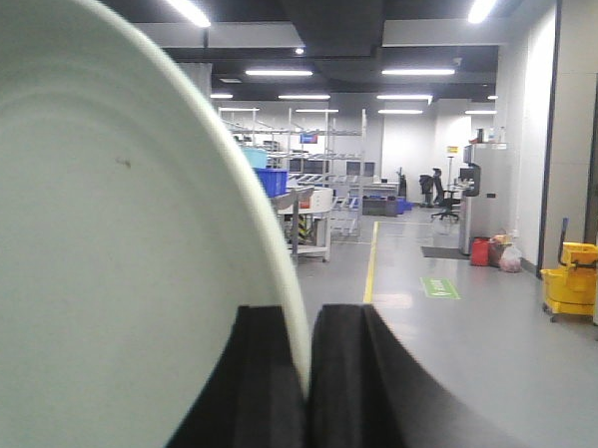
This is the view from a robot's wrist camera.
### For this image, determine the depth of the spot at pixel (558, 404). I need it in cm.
206.7 centimetres.

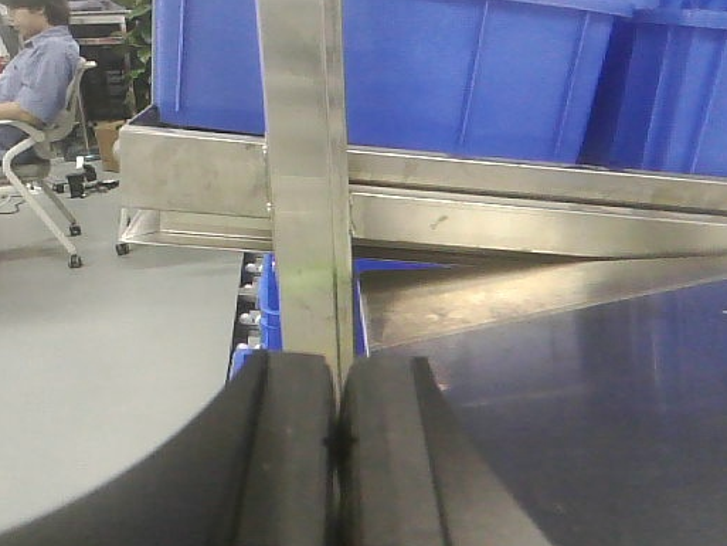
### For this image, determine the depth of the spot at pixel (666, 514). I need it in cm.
31.6 centimetres.

